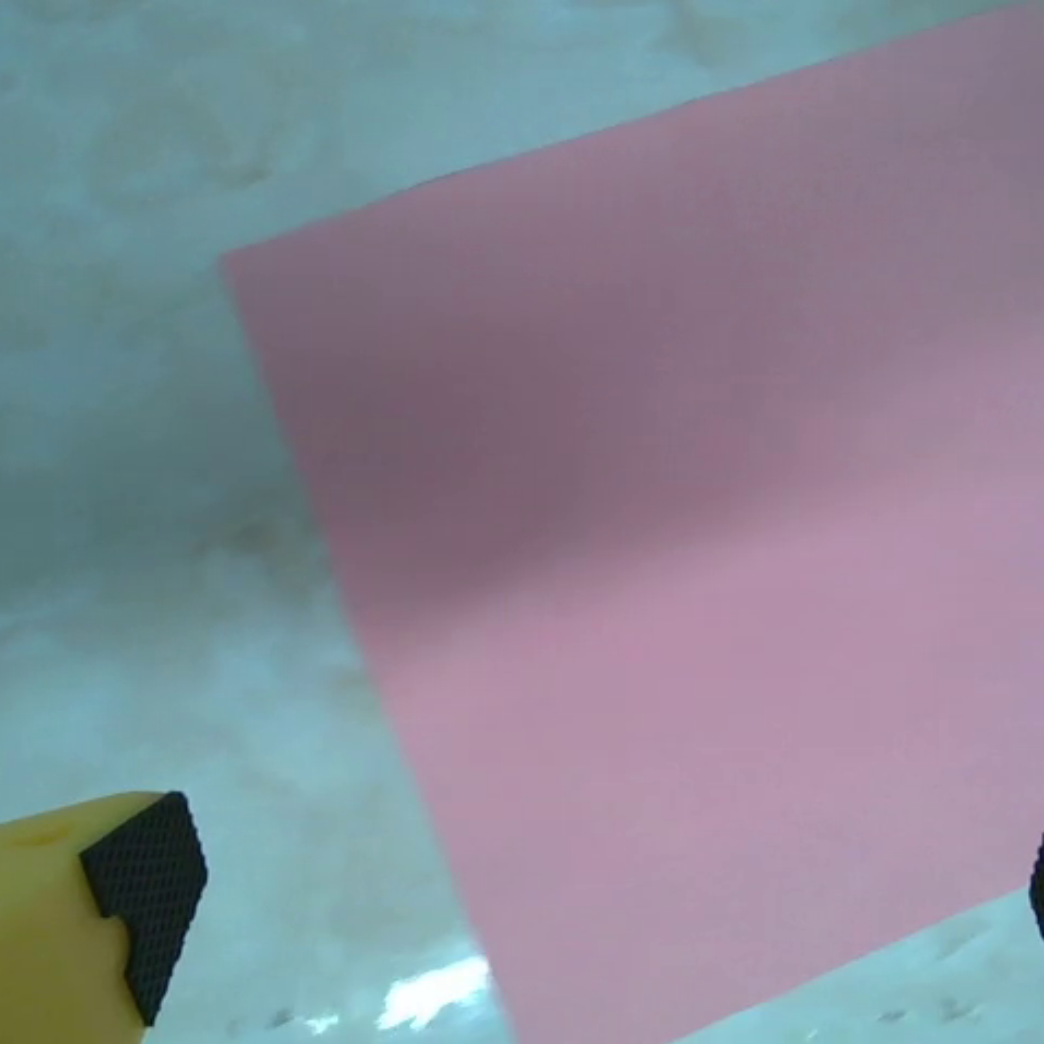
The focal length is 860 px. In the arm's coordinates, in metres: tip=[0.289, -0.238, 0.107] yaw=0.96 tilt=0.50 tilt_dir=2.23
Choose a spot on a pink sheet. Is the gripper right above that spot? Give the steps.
Pink sheet: pixel (729, 426)
Spot straight below the gripper: (547, 694)
Offset right in the image ≈ 0.040 m
Offset up in the image ≈ 0.060 m
Image right, in the arm's axes = (cos(yaw), sin(yaw)) = (cos(0.96), sin(0.96)) = (0.574, 0.819)
Image up, in the arm's axes = (-sin(yaw), cos(yaw)) = (-0.819, 0.574)
Move = offset right * image right + offset up * image up = 0.040 * (0.574, 0.819) + 0.060 * (-0.819, 0.574) = (-0.026, 0.067) m
Goal = tip + move = (0.289, -0.238) + (-0.026, 0.067) = (0.263, -0.171) m
Distance to move = sqrt((-0.026)^2 + 0.067^2) = 0.072 m
Lined up (within 0.02 m)? 0.072 >= 0.02, so no
